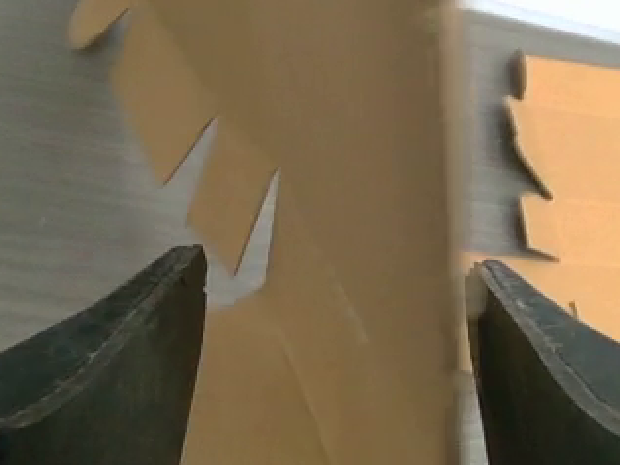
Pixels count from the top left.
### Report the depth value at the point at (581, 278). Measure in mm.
about 536 millimetres

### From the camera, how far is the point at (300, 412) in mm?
about 425 millimetres

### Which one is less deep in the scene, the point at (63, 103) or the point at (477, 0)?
the point at (63, 103)

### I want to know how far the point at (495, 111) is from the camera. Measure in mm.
about 595 millimetres

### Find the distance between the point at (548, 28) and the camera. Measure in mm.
about 663 millimetres

